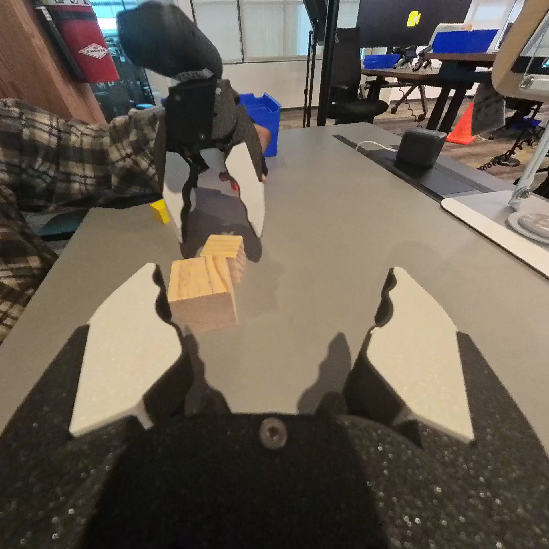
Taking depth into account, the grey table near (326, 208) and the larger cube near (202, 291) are 0.27m apart.
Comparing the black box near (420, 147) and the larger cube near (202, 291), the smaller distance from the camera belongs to the larger cube.
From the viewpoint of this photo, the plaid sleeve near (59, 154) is 0.34m away.
